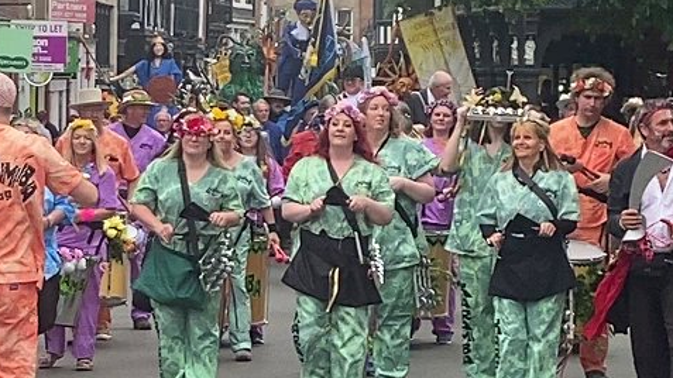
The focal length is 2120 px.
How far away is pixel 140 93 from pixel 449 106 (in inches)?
136

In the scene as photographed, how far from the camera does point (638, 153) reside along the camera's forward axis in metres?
11.8

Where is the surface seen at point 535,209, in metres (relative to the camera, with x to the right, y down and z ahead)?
(1.10, 0.11, 11.75)

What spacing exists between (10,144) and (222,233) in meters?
3.29

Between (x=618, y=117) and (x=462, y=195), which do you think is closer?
(x=462, y=195)

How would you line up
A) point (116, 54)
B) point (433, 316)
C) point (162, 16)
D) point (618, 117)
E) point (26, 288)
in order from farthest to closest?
point (162, 16) > point (116, 54) > point (618, 117) > point (433, 316) > point (26, 288)

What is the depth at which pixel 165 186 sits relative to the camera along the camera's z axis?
486 inches

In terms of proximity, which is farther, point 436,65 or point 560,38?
point 560,38

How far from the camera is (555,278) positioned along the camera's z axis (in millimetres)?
11687

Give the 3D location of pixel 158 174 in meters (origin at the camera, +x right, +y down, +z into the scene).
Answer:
(-1.04, -0.09, 12.39)

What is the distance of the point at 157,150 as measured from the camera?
58.0 ft

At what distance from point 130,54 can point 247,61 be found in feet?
123

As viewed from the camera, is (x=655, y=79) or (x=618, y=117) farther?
(x=655, y=79)

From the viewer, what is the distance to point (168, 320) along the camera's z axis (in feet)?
40.2

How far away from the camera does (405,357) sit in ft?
43.5

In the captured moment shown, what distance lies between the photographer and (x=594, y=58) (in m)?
43.5

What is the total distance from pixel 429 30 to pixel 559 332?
18.3 metres

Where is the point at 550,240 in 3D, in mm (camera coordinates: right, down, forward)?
(1187, 286, 11778)

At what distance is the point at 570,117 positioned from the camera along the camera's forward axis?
535 inches

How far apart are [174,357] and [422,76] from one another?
18.0 meters

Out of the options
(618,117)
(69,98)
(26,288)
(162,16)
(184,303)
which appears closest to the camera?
(26,288)

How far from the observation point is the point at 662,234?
37.3 feet

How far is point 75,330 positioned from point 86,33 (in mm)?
33222
